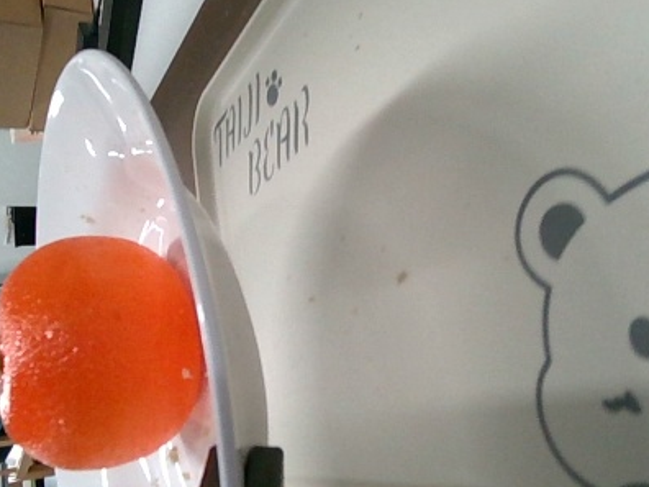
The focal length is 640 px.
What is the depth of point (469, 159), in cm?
21.4
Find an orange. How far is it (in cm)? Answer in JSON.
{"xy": [99, 346], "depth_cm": 17.6}
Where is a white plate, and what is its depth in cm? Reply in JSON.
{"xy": [110, 182], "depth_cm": 24.4}
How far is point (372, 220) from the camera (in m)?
0.263
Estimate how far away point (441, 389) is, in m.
0.226
